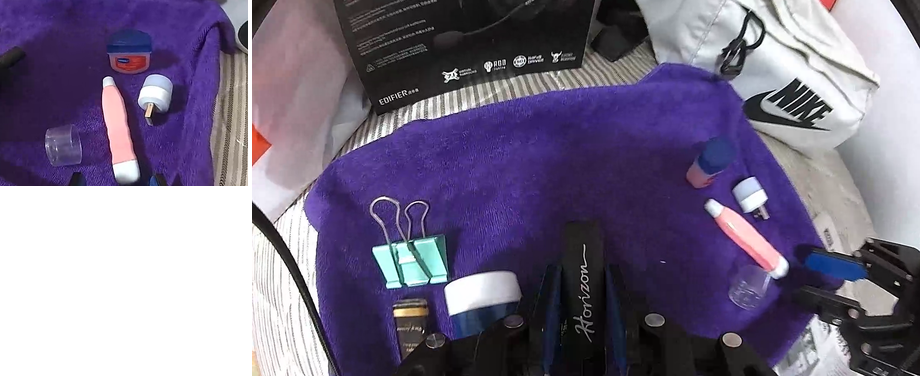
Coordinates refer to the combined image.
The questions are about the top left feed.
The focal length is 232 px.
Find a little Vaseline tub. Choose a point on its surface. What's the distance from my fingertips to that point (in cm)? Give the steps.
Where the fingertips would meet: pixel (119, 184), depth ≈ 12.9 cm
Little Vaseline tub: pixel (129, 52), depth ≈ 17.6 cm
Ahead = object depth − fingertip depth = 17.6 − 12.9 = 4.7 cm
Right of the fingertips ≈ 0.8 cm
Down from the fingertips ≈ -9.0 cm
Total distance = √(ahead² + right² + down²) = √(4.7² + 0.8² + (-9.0)²) = 10.2 cm
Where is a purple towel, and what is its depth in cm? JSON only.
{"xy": [56, 22], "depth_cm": 24.8}
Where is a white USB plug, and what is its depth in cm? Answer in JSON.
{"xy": [155, 95], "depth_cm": 15.7}
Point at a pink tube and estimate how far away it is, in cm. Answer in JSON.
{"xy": [118, 124], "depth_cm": 16.0}
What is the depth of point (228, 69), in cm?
19.9
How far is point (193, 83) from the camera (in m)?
0.17
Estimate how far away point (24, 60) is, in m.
0.23
